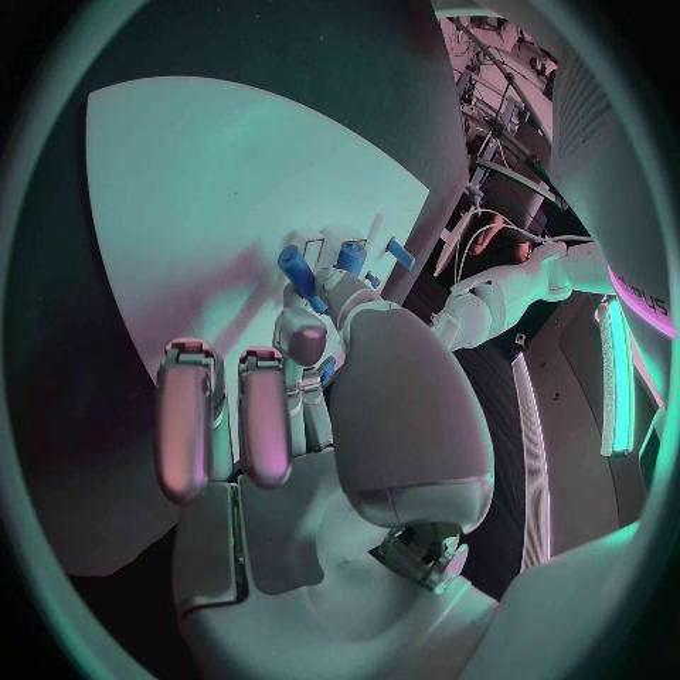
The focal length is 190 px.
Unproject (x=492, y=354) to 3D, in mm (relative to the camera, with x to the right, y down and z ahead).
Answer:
(2129, 173, 2048)

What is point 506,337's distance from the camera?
211.6 centimetres

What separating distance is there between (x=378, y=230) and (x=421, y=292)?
6.499 feet

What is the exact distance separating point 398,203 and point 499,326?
30.4 centimetres

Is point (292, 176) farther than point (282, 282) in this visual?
No

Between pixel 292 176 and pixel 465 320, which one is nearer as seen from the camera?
pixel 292 176

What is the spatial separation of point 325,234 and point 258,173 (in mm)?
64

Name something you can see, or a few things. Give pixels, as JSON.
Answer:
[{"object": "cylinder", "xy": [295, 265]}]

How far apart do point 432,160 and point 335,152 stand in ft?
0.717

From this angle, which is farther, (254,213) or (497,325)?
(497,325)

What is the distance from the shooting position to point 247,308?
0.423 feet

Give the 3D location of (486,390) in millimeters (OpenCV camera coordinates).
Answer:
(1548, 420, 1548)

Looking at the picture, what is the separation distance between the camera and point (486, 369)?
1779 mm

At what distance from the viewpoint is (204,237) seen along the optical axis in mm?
76

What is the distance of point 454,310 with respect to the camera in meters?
0.322

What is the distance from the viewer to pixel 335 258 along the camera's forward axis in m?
0.150

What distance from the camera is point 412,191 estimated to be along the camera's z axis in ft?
0.734

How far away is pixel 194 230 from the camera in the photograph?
70 millimetres
